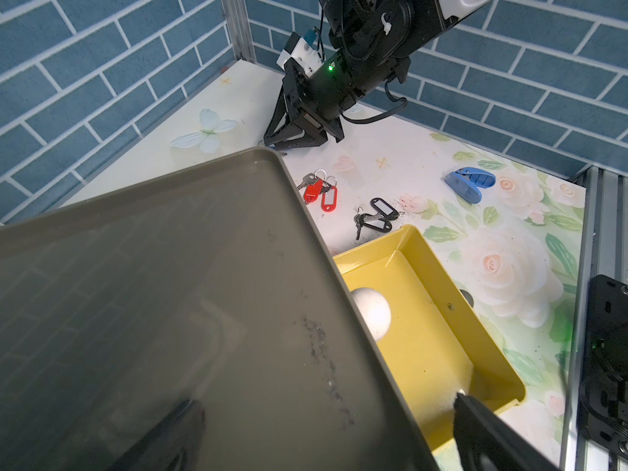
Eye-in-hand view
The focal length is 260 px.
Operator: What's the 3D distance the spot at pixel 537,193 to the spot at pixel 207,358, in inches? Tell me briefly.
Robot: Best guess: 20.3in.
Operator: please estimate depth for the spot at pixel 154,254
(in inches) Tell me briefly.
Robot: About 5.2in.
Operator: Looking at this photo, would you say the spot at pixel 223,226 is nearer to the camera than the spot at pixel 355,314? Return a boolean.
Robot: false
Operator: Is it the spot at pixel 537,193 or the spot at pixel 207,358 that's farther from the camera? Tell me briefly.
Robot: The more distant is the spot at pixel 537,193.
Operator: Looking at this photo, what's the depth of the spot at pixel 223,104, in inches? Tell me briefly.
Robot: The spot at pixel 223,104 sits about 20.7in away.
